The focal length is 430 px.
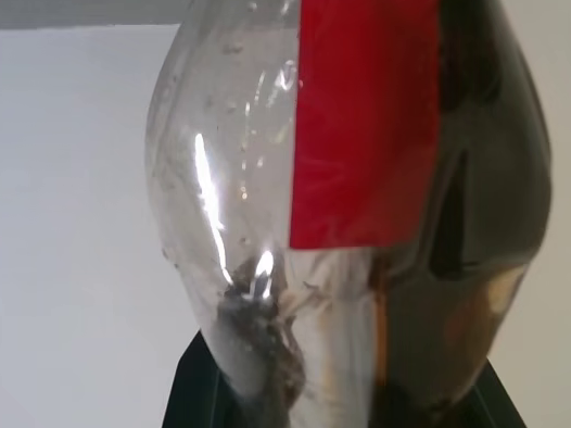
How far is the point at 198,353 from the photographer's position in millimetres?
70

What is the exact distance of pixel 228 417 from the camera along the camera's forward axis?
2.46 inches

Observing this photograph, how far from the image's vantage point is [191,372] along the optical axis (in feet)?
0.225

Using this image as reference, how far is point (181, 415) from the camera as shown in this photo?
0.064m
